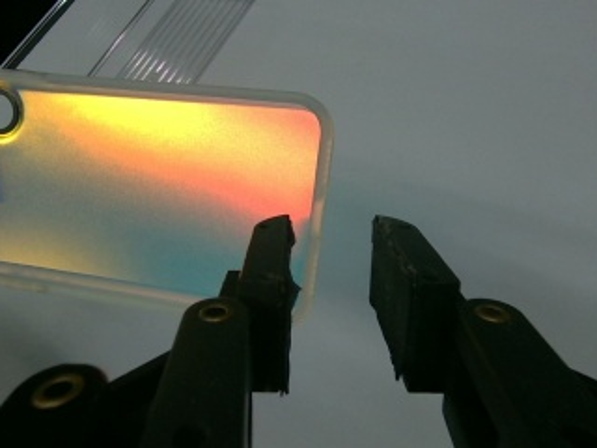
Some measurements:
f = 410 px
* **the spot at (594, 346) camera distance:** 7.1 inches.
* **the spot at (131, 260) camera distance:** 6.1 inches.
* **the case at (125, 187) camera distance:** 5.9 inches.
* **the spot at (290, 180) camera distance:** 4.6 inches.
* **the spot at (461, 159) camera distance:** 9.3 inches.
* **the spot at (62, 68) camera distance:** 16.2 inches.
